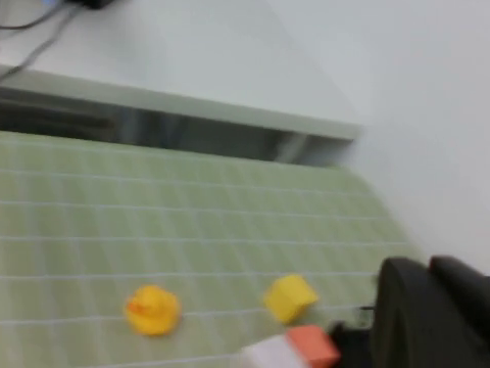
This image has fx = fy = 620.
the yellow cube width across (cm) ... 4.9
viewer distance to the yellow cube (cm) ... 62.9
